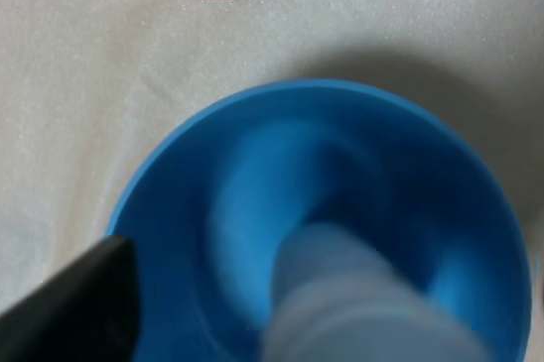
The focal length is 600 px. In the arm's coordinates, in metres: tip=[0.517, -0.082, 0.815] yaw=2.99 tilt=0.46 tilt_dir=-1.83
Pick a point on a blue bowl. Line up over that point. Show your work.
Blue bowl: pixel (283, 156)
Going straight down, the gripper lands at: (315, 229)
Error right in the image ~ -0.011 m
Error up in the image ~ 0.025 m
Image right, in the arm's axes = (cos(yaw), sin(yaw)) = (cos(2.99), sin(2.99)) = (-0.989, 0.151)
Image up, in the arm's axes = (-sin(yaw), cos(yaw)) = (-0.151, -0.989)
Move = error right * image right + error up * image up = -0.011 * (-0.989, 0.151) + 0.025 * (-0.151, -0.989) = (0.007, -0.026) m
Goal = tip + move = (0.517, -0.082) + (0.007, -0.026) = (0.524, -0.108) m
Length of the move = sqrt(0.007**2 + (-0.026)**2) = 0.027 m
Lined up before moving (within 0.02 m)? 0.027 >= 0.02, so no
